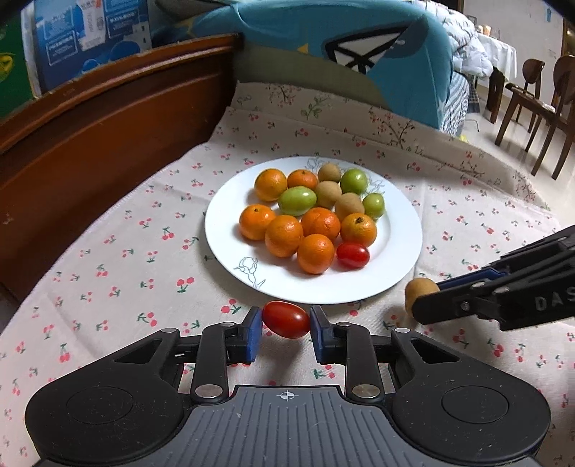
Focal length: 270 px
As far as I can tell, the point at column 272, row 54 is 313 mm from the camera.
The distance between the lens and the point at column 336, row 86 is 298 mm.
The point at column 188, row 218 lies at a distance from the point at column 420, row 47 of about 319 mm.
The z-distance from the camera to the point at column 289, row 144 is 352 mm.
Seen from the camera, the point at column 314, row 36 lies at a depth of 264 mm.
The range from the camera to the point at column 188, row 218 is 262 mm.
The point at column 126, row 137 is at a depth of 272 mm.
